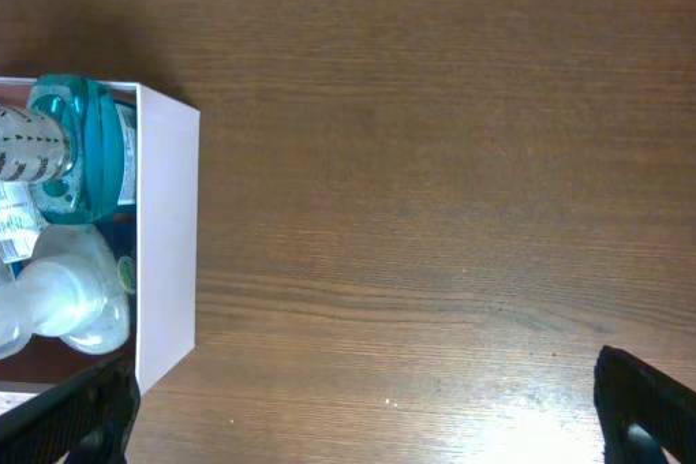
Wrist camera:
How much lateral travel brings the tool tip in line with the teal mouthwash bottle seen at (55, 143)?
13.5 cm left
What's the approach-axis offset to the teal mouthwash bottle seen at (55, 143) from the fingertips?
12.4 cm
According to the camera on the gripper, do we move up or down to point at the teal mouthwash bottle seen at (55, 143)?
up
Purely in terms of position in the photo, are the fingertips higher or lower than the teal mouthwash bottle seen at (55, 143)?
lower
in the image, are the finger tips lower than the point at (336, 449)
no
